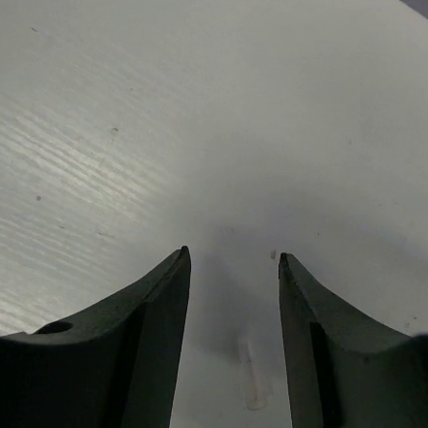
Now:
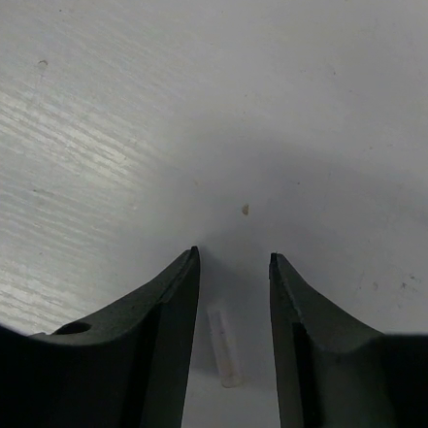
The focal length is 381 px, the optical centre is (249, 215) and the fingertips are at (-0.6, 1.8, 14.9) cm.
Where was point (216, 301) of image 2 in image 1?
[244, 334]
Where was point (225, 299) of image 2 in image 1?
[252, 332]
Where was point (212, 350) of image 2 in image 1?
[237, 377]
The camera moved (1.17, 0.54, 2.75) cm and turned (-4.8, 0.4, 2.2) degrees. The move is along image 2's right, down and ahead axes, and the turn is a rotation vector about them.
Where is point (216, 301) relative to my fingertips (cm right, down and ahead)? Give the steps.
Same point in image 1: (244, 334)
Lens distortion: small
Corrected for the turn = (244, 334) rotated by (4.8, -0.4, -2.2) degrees = (245, 300)
Parallax in x = 245 − 216 = 29 px
Pixels from centre = 245 − 249 = -4 px
Depth = (focal length × move right − pixels from centre × move ahead) ÷ parallax = (381 × 1.17 − (-4) × 2.75) ÷ 29 = (445.77 − (-11)) ÷ 29 = 456.77 ÷ 29 = 15.8 cm
Right of the camera = (x − centre x) × depth ÷ focal length = (216 − 249) × 15.8 ÷ 381 = -1.4 cm
Down from the camera = (y − centre y) × depth ÷ focal length = (301 − 215) × 15.8 ÷ 381 = 3.6 cm
Offset = (right, down, depth) − fingertips = (-1.4, 3.6, 15.8) − (-0.6, 1.8, 14.9) = (-0.8, 1.8, 0.9) cm
Between the fingers? no
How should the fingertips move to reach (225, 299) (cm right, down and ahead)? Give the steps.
Same point in image 1: (252, 332)
Lens distortion: small
Corrected for the turn = (252, 332) rotated by (4.8, -0.4, -2.2) degrees = (253, 298)
Parallax in x = 253 − 225 = 28 px
Pixels from centre = 253 − 249 = 4 px
Depth = (focal length × move right − pixels from centre × move ahead) ÷ parallax = (381 × 1.17 − 4 × 2.75) ÷ 28 = (445.77 − 11) ÷ 28 = 434.77 ÷ 28 = 15.5 cm
Right of the camera = (x − centre x) × depth ÷ focal length = (225 − 249) × 15.5 ÷ 381 = -1.0 cm
Down from the camera = (y − centre y) × depth ÷ focal length = (299 − 215) × 15.5 ÷ 381 = 3.4 cm
Offset = (right, down, depth) − fingertips = (-1.0, 3.4, 15.5) − (-0.6, 1.8, 14.9) = (-0.4, 1.6, 0.6) cm
Between the fingers? maybe
